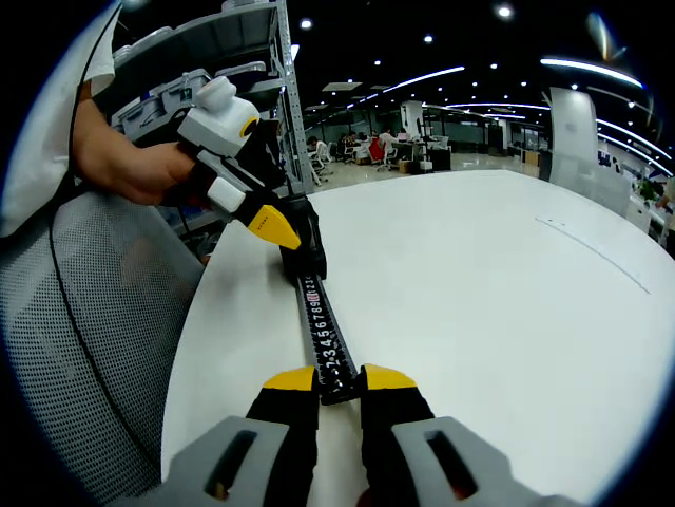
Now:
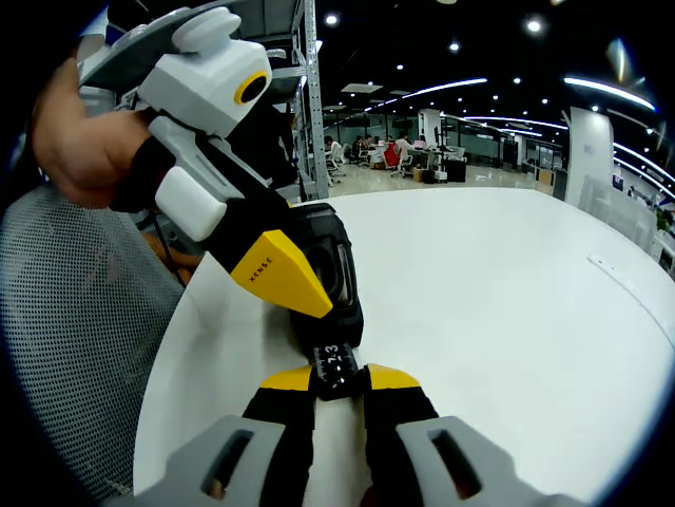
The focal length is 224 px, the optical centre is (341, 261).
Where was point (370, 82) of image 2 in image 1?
[350, 80]
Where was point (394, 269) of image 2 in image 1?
[355, 235]
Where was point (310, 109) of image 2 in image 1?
[291, 115]
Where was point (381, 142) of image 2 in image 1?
[365, 137]
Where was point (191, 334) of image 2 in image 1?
[215, 289]
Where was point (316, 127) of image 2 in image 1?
[298, 132]
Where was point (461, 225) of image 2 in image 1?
[417, 202]
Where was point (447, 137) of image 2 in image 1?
[431, 127]
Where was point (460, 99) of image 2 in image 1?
[440, 89]
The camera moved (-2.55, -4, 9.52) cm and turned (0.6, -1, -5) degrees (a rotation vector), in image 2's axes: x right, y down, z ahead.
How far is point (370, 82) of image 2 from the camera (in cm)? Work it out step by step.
Match in image 1: (350, 80)
Lens distortion: too large to triangulate
Estimated depth ≈ 416.1 cm
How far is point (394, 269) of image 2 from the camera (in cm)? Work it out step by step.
Match in image 1: (355, 235)
Lens distortion: small
Without the rotation = (355, 235) rotated by (-0.6, 1, 5) degrees = (361, 239)
Parallax in x = 361 - 394 = -33 px
Pixels from centre = 361 - 341 = 20 px
Depth = (focal length * move right - pixels from centre * move ahead) / parallax = (224 * (-2.55) - 20 * 9.52) / (-33) = (-571.2 - 190.4) / (-33) = -761.6 / (-33) = 23.1 cm
